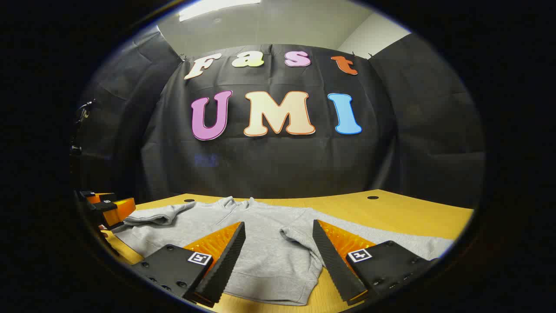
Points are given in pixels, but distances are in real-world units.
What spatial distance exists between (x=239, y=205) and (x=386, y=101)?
1.15 meters

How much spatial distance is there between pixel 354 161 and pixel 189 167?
0.94 metres

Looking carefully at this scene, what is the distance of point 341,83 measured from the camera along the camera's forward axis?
2.324ft

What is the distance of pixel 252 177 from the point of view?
0.70 m

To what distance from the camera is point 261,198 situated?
70.0 centimetres

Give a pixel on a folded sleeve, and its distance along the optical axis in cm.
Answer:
(299, 243), 22.4 cm

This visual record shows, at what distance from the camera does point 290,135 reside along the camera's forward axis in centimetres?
68.8

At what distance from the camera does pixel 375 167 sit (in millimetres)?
673

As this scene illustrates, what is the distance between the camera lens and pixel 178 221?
11.35 inches

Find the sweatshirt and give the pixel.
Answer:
[260, 230]

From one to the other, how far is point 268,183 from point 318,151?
0.31 meters

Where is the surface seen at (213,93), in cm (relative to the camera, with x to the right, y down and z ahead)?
(-40.2, -47.1, 70.2)

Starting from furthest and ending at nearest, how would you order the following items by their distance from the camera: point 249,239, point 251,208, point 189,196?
point 189,196 → point 251,208 → point 249,239

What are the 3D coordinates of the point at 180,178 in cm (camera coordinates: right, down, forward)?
(-62.5, 13.2, 71.5)

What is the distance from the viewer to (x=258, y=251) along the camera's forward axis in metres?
0.20

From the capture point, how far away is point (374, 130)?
67.3cm

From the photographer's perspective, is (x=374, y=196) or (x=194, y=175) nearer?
(x=374, y=196)

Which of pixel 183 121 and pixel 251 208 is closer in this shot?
pixel 251 208

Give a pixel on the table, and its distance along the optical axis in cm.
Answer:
(391, 213), 30.7 cm

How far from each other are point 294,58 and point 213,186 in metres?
1.11
